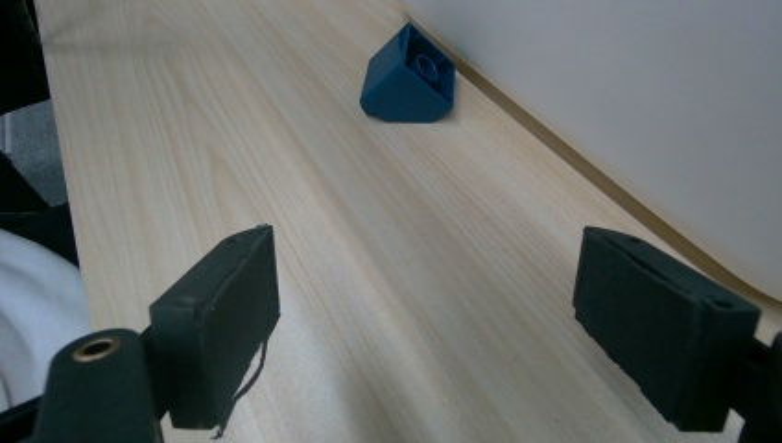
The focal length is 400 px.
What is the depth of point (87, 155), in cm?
20.2
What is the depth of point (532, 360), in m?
0.126
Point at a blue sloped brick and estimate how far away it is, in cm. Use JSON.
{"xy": [410, 78], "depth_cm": 17.2}
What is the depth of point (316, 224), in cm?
16.4
